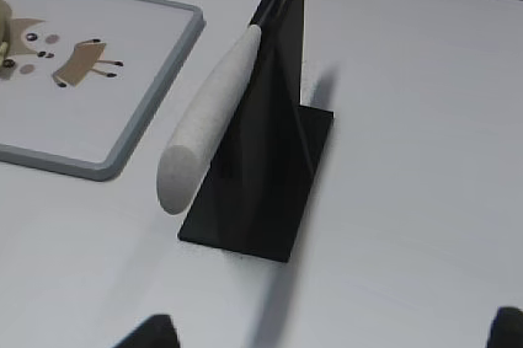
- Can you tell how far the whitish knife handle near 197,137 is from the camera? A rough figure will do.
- 27cm
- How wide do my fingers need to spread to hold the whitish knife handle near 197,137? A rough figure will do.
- 2cm
